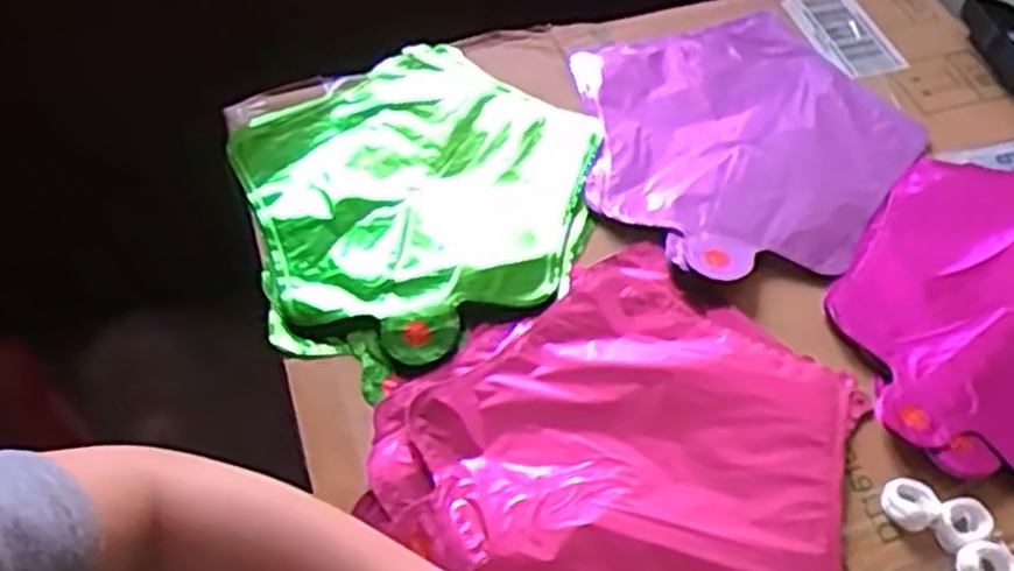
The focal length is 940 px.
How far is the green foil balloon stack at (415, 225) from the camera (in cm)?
61.2
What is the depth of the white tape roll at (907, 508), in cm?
49.3
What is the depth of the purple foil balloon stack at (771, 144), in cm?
65.2
